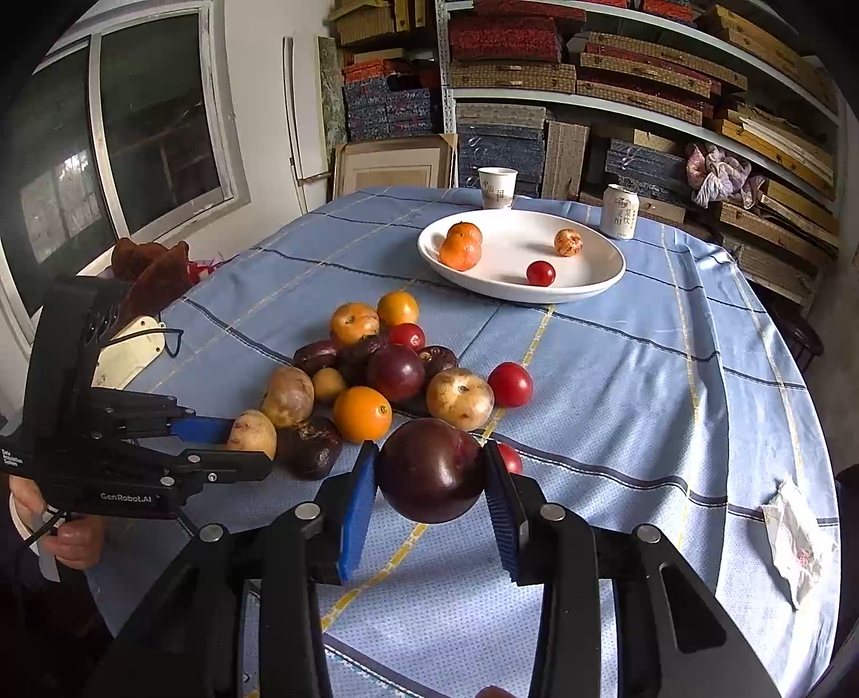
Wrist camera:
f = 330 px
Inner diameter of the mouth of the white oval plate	24.6 centimetres
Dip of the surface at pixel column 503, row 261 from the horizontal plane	1°
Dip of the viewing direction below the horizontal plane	40°
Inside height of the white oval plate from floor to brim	3.2 centimetres
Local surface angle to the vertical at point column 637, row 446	90°
